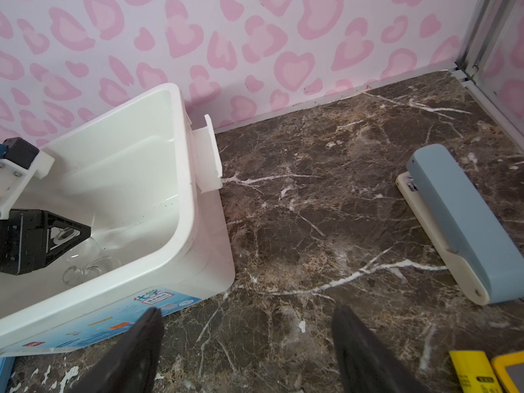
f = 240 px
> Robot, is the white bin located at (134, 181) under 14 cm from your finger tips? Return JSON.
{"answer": false}
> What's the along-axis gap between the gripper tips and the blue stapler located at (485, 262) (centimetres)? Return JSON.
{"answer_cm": 9.2}
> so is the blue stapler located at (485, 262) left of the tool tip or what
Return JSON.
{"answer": false}
